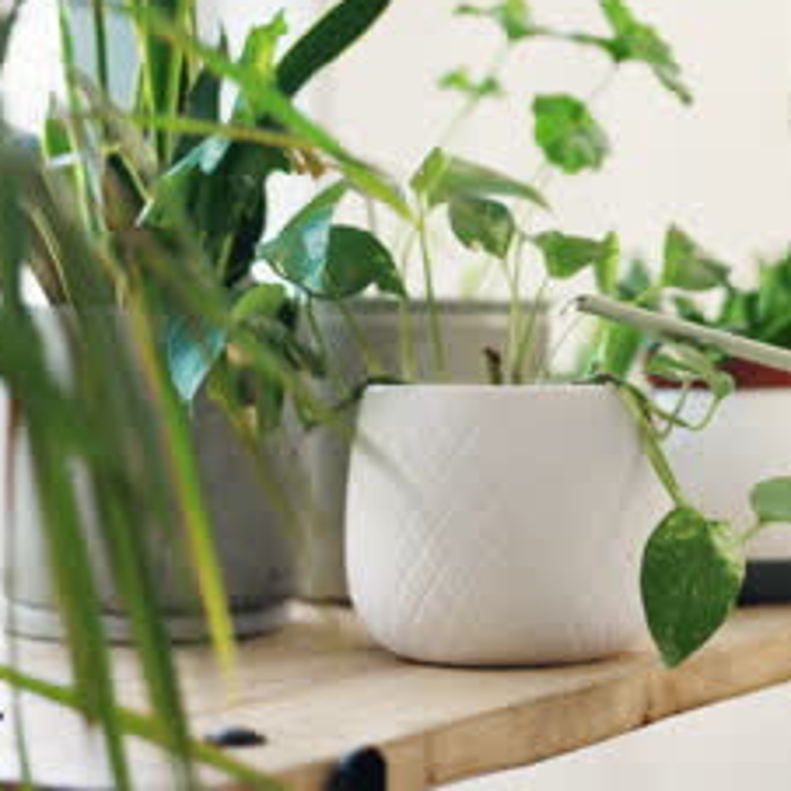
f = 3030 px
Q1. Where along the depth axis is the white textured ceramic pot located at [498, 523], counting from the camera?
A1. 5.2 feet.

Q2. How far would I have to move to get from the white textured ceramic pot located at [498, 523] to the spot at pixel [365, 316] in a straight line?
A2. 0.8 feet.

Q3. How far is the potted plant located at [533, 439] from where the picture was taken?
A3. 5.2 feet.

Q4. How far is the spot at pixel [393, 456] from where the picture was taken?
A4. 5.3 feet.

Q5. What's the as-the-crow-flies distance from the potted plant located at [533, 439] to the spot at pixel [411, 624]?
A5. 0.4 feet.

Q6. What's the range from the camera to the spot at pixel [670, 621]?
A6. 5.1 feet.

Q7. Quick sanity check: the spot at pixel [365, 316] more than 10 feet out from the camera?
A7. No.

Q8. What depth does the camera see the spot at pixel [411, 624] at?
A8. 5.3 feet.

